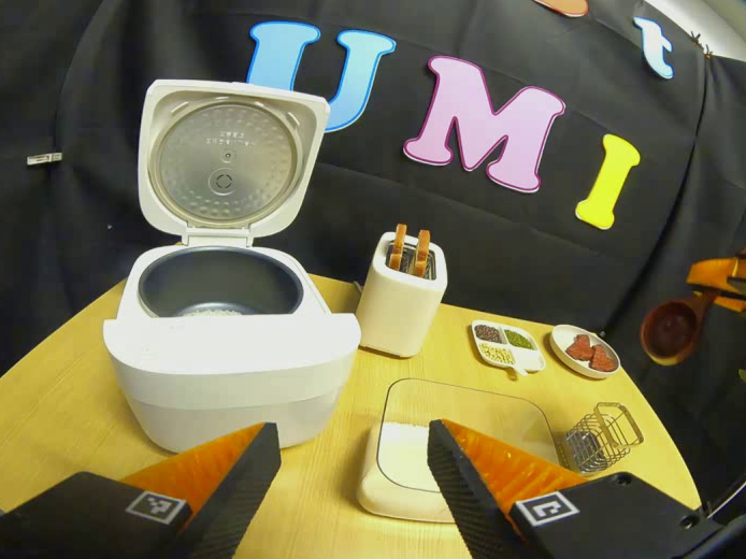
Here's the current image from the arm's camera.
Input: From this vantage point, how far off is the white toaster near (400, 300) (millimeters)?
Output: It's about 518 mm away.
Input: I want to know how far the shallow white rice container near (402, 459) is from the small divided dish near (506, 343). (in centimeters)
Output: ~40.4 cm
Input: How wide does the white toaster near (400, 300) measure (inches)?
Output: 5.0 in wide.
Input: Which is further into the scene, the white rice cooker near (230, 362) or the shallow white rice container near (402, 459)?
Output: The shallow white rice container is further.
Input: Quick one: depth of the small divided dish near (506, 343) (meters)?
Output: Approximately 0.647 m.
